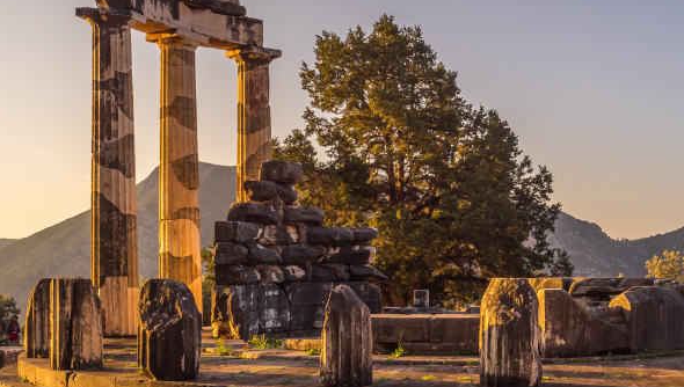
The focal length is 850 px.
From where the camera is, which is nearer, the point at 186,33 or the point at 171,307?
the point at 171,307

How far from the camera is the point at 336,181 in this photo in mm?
31317

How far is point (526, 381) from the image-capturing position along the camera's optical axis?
8.82 meters

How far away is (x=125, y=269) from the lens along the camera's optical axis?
19.1m

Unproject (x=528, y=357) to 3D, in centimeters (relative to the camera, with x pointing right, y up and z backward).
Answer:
(195, -173, -883)

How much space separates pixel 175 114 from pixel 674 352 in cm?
1361

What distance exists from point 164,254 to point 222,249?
457 centimetres

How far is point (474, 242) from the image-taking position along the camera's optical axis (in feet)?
95.9

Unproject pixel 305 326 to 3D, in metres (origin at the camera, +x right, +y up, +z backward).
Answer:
(-0.79, -2.92, -18.96)

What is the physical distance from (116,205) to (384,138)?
14.8 metres

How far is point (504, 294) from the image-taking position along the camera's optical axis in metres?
8.94

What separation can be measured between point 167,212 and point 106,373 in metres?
10.7

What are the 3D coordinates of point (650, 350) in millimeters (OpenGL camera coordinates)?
(4621, -2358, -12398)

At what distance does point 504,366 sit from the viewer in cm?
890

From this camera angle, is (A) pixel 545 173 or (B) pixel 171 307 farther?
(A) pixel 545 173

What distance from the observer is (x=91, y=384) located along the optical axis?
11.0 meters

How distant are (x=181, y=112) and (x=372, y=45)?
1242 centimetres

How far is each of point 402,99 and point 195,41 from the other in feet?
37.0

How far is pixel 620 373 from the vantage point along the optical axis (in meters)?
10.2

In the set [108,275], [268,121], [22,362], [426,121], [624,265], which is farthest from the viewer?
[624,265]

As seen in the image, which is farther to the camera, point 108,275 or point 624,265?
point 624,265

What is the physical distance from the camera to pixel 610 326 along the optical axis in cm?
1199

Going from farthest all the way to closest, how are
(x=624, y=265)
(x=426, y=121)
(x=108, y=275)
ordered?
1. (x=624, y=265)
2. (x=426, y=121)
3. (x=108, y=275)
